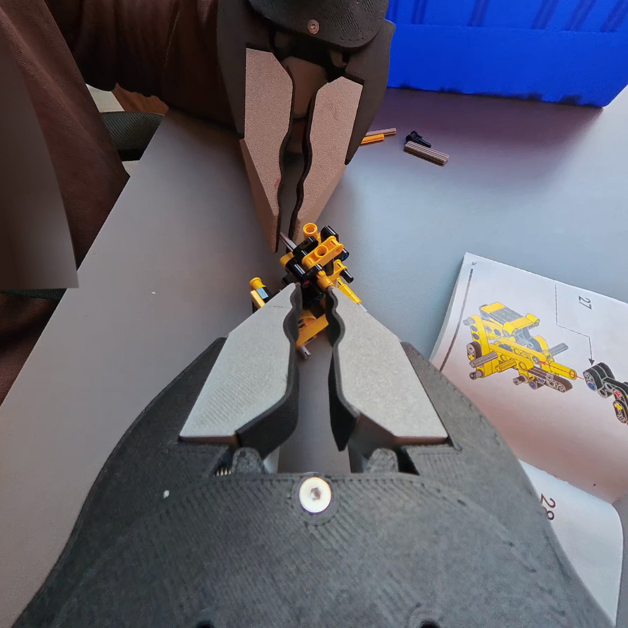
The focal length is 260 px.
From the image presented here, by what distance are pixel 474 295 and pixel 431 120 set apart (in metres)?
0.199

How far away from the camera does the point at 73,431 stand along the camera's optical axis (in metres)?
0.168

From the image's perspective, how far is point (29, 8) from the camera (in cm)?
20.7

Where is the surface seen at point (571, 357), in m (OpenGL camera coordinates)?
(0.137, -0.023, -0.141)

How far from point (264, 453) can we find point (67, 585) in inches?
1.59

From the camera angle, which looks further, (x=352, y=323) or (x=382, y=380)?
(x=352, y=323)

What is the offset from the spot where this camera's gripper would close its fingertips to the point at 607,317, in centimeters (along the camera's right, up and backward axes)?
(17.4, -1.6, -0.3)

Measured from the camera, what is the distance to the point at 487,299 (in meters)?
0.161

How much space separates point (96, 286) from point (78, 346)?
0.050 m

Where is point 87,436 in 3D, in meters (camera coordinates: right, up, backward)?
(-0.143, -0.077, -0.166)

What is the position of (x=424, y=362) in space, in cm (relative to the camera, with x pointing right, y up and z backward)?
(3.6, -1.6, -8.6)

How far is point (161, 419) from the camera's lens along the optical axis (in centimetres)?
6.8

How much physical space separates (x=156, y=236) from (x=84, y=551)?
233mm

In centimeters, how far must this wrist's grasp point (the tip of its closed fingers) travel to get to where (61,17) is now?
35.0

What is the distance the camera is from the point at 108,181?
263 mm

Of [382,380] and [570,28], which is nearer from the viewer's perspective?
[382,380]

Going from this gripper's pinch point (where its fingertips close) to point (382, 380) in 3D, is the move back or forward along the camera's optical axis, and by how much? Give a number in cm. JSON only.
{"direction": "back", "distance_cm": 7.4}

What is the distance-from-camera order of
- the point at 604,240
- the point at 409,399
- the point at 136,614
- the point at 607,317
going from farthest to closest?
the point at 604,240 > the point at 607,317 > the point at 409,399 > the point at 136,614

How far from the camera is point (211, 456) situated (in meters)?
0.060

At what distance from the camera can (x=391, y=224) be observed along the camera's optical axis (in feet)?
0.692

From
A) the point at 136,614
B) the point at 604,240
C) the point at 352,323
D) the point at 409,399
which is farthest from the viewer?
the point at 604,240

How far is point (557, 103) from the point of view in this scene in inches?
9.74

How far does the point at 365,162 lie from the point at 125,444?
26.2 cm

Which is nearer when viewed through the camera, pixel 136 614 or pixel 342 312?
pixel 136 614

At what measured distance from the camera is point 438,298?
0.596ft

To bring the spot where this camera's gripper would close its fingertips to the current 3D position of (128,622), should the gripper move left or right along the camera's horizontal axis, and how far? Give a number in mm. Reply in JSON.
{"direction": "left", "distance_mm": 25}

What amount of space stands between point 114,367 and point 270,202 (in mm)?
155
